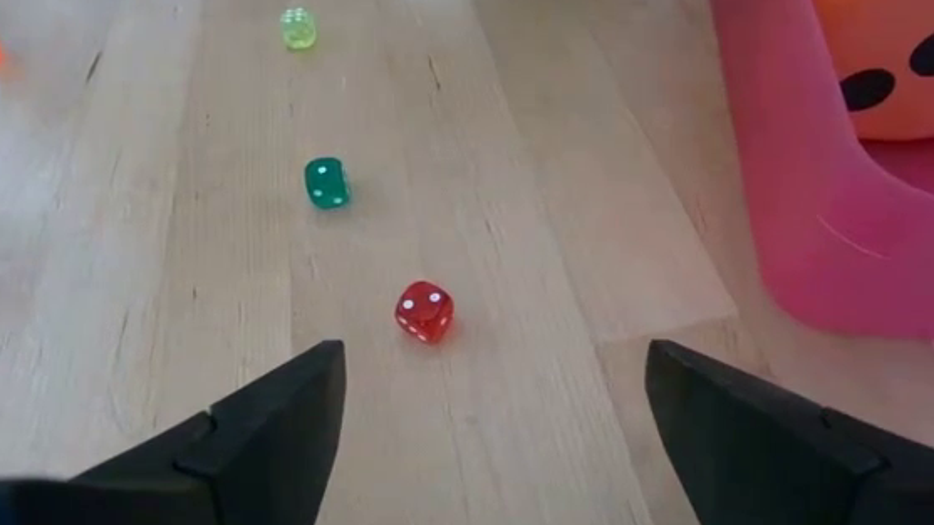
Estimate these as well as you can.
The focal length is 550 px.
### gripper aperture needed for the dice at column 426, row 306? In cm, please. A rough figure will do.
around 2 centimeters

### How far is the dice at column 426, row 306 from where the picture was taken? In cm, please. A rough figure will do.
around 17 centimeters

